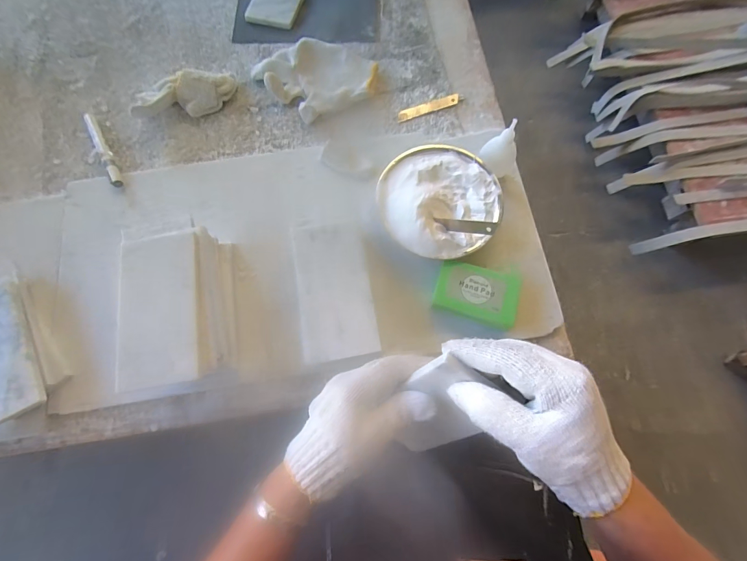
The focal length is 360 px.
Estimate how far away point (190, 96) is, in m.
0.493
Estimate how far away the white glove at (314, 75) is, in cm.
52.7
